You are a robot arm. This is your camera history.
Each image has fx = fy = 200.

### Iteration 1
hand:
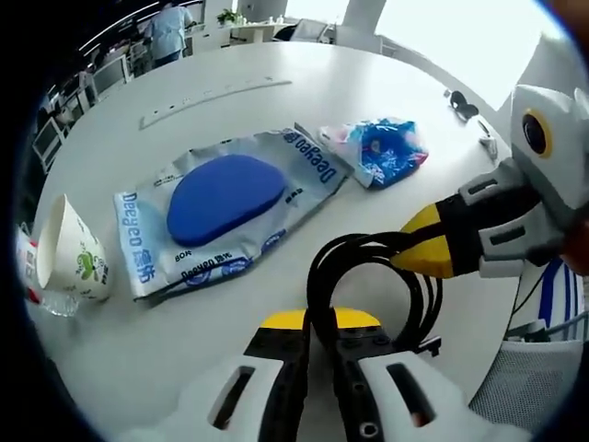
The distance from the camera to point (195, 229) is 13 cm.
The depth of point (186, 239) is 13 cm.
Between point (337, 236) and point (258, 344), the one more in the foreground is point (258, 344).
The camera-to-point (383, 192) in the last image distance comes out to 20 cm.

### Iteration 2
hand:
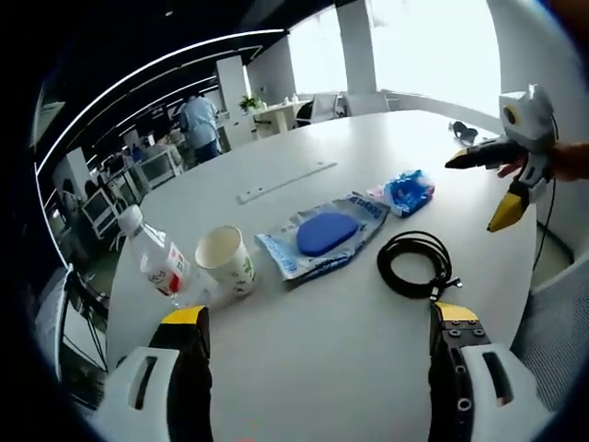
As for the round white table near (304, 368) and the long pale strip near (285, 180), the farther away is the long pale strip.
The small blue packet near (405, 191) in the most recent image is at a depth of 37 cm.
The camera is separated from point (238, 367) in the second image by 17 cm.
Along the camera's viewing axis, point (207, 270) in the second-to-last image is 12 cm out.
